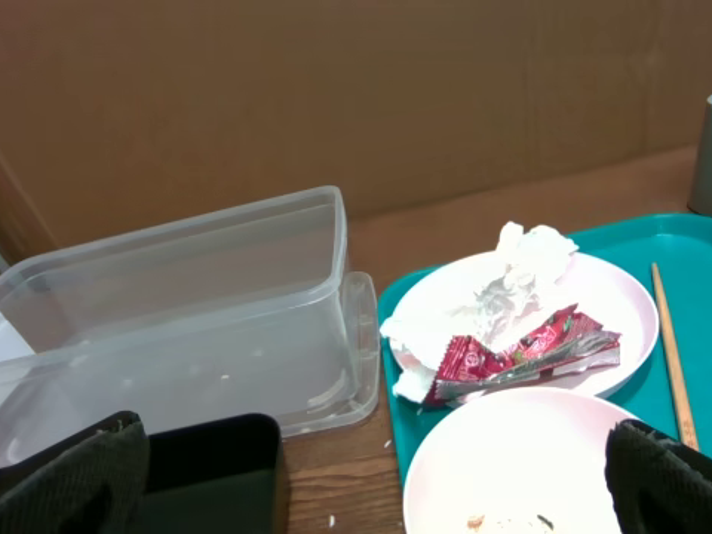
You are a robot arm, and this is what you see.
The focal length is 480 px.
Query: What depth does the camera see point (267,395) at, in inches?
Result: 12.7
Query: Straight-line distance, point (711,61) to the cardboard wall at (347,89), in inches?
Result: 16.5
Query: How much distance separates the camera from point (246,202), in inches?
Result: 24.7
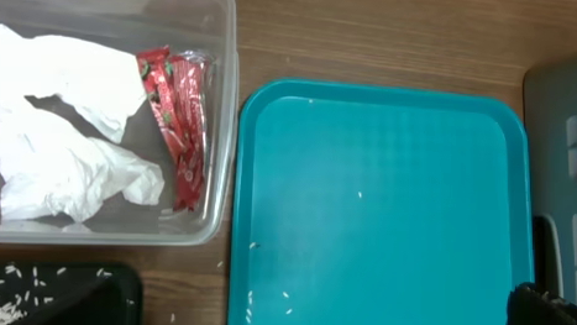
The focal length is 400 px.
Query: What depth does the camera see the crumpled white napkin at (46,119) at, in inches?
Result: 12.8
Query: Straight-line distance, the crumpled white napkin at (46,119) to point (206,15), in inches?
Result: 5.9
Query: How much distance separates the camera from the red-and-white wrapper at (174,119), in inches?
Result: 13.5
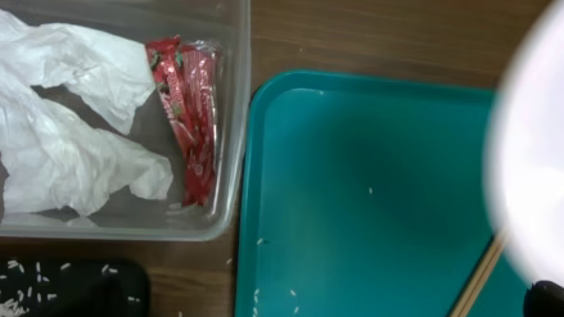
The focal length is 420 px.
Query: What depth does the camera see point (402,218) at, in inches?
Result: 15.1
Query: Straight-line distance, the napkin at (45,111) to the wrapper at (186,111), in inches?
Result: 4.0
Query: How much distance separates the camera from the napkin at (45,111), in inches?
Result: 13.0
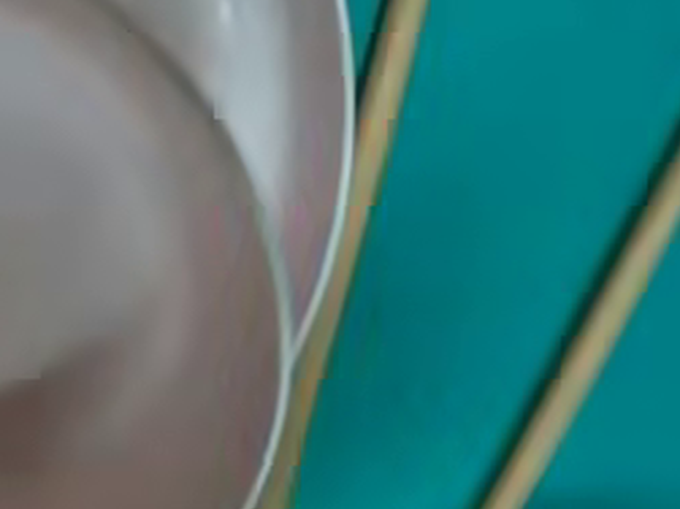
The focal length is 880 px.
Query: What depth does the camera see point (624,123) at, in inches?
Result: 6.9
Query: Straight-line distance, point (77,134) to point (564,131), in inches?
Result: 3.5
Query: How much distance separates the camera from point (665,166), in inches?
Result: 7.0
